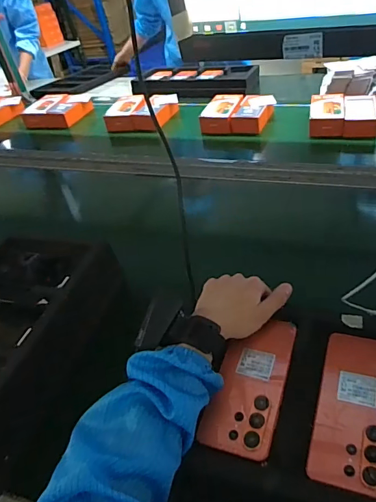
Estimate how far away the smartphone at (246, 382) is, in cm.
45.2
